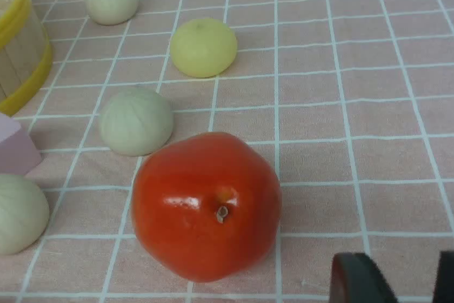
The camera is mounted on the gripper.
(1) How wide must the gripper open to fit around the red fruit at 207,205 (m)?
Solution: 0.076 m
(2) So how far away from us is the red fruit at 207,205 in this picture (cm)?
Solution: 21.6 cm
